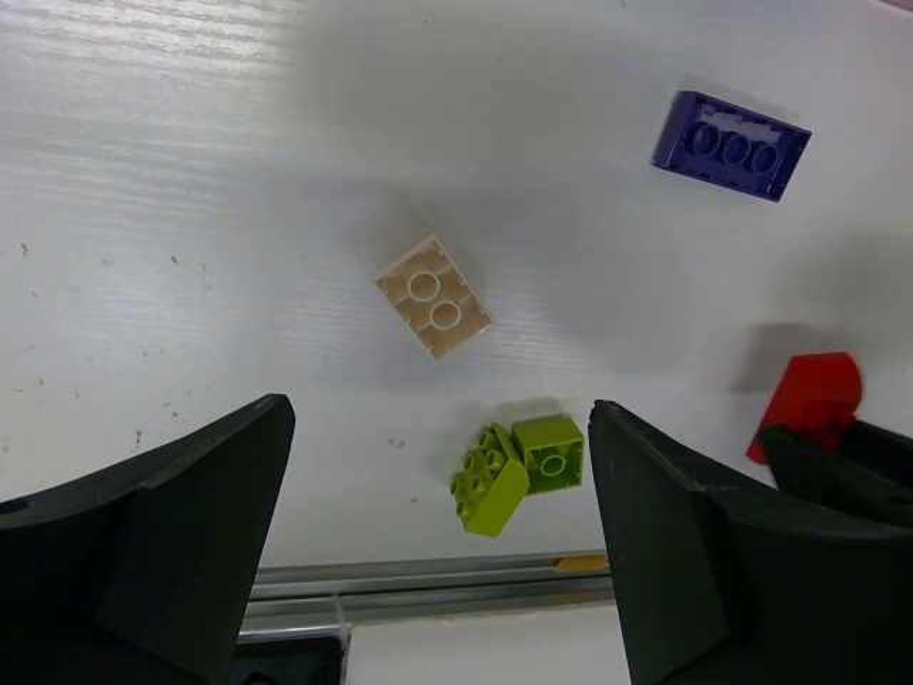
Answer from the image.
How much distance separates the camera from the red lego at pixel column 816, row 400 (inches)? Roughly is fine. Approximately 10in.
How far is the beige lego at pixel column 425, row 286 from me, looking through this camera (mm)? Approximately 226mm.
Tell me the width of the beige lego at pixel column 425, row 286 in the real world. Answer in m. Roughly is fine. Approximately 0.03m.
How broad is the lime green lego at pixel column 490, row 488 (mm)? Approximately 34mm.
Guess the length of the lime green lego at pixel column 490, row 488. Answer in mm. Approximately 48mm.
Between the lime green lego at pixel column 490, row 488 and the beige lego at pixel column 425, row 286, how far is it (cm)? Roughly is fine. Approximately 11cm.
